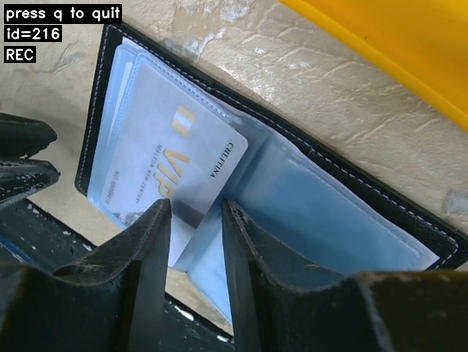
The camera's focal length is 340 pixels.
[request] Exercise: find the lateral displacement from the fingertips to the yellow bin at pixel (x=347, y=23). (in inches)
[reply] Right: 1.3in.
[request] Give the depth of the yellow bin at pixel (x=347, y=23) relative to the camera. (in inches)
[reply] 2.8in.
